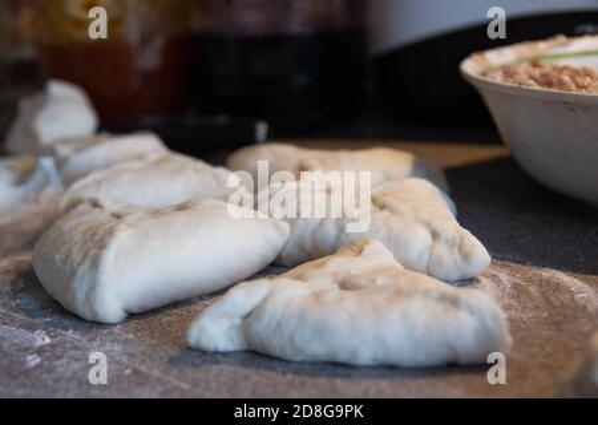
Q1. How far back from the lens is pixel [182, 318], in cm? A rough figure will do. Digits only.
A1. 46

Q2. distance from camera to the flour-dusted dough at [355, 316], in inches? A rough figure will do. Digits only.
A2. 16

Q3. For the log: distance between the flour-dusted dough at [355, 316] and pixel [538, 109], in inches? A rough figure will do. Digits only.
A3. 7

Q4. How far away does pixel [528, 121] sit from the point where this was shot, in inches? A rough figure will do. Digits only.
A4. 21

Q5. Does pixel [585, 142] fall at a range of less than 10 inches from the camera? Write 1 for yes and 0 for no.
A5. 0

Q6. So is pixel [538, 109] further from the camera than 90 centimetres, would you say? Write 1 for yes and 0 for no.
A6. 0

